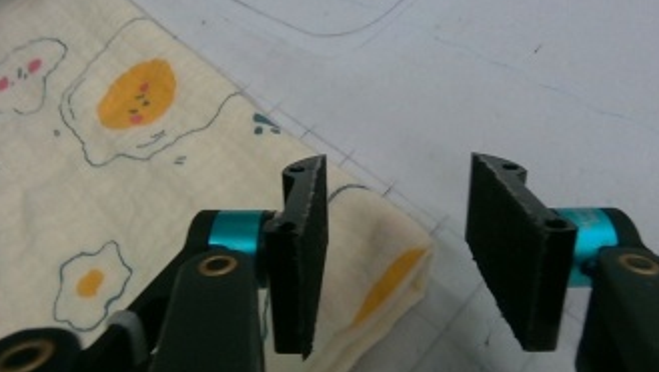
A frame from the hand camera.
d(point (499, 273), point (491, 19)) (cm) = 11.3
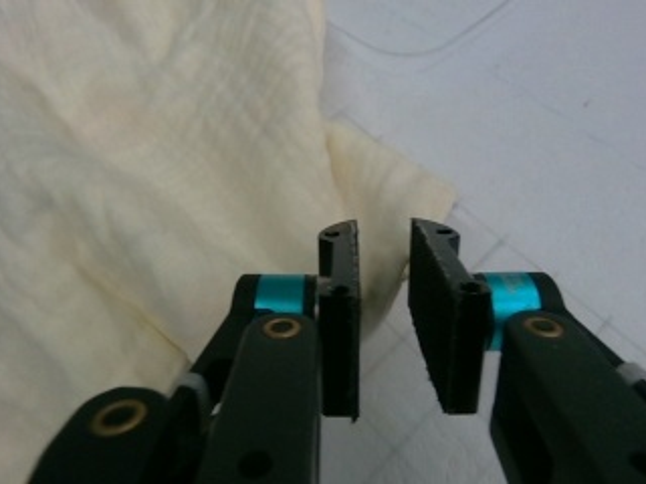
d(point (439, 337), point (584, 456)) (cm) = 3.7
